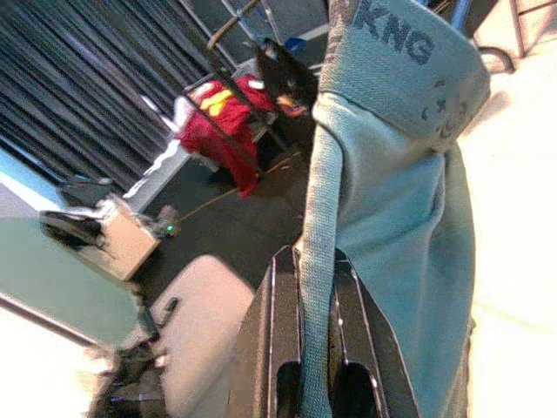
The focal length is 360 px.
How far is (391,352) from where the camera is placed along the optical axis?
0.07m

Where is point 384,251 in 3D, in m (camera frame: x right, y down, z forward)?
(0.036, 0.015, 0.124)

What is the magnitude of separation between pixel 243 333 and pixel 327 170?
0.04 metres

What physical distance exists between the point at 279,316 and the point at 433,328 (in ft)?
0.29

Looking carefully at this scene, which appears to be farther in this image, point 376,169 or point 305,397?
point 376,169

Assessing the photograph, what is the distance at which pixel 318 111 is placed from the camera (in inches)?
4.11

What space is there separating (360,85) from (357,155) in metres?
0.02

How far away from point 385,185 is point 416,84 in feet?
0.11

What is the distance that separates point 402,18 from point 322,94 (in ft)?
0.11

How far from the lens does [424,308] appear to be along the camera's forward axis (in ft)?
0.46

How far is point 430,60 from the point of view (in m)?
0.11

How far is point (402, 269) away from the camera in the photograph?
0.13 meters

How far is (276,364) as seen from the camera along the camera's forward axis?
66mm

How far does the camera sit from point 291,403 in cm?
6.9

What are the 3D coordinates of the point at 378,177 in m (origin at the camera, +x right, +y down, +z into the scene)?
(0.032, -0.010, 0.116)

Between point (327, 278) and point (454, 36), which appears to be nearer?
point (327, 278)

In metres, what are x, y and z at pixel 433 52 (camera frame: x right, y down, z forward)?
(0.048, -0.049, 0.111)

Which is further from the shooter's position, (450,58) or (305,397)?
(450,58)

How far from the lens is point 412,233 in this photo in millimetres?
129

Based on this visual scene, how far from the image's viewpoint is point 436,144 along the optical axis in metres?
0.13
